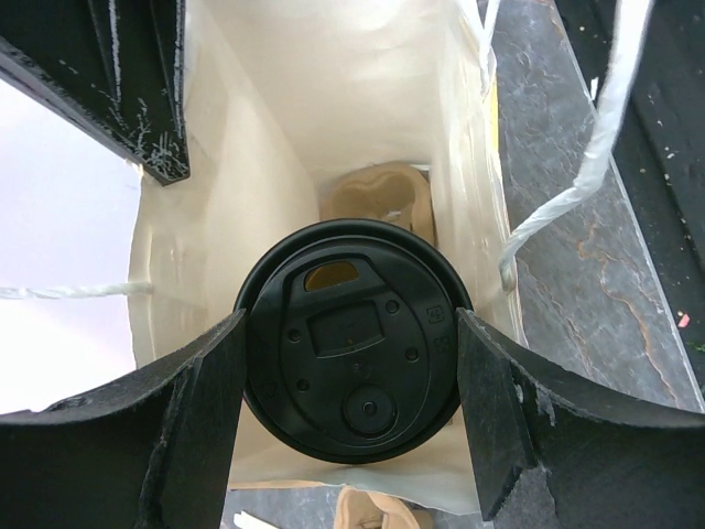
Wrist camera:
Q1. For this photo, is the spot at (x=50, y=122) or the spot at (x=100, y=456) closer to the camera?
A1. The spot at (x=100, y=456).

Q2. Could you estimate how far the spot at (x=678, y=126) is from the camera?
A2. 11.5 in.

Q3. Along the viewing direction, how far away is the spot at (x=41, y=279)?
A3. 25.8 in.

